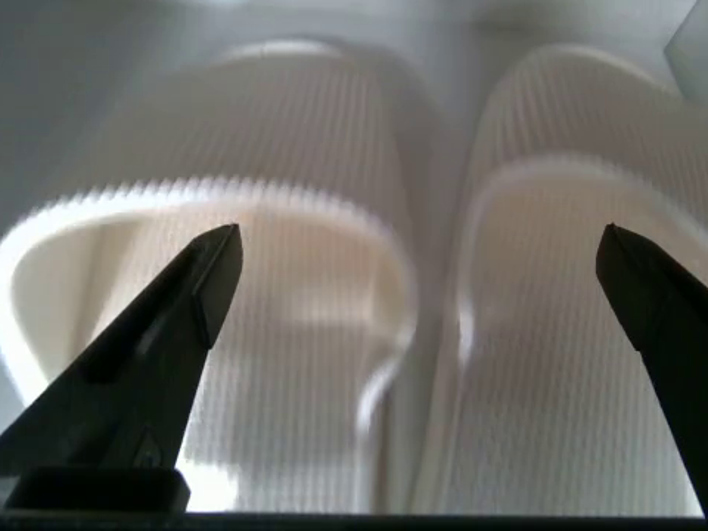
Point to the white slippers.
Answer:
(289,339)

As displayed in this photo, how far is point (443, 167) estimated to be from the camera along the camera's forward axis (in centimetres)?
21.6

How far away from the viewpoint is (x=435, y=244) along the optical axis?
0.201 meters

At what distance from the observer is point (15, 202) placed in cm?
21.1

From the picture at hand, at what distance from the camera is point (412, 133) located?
0.724 feet

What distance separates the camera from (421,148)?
21.9 cm
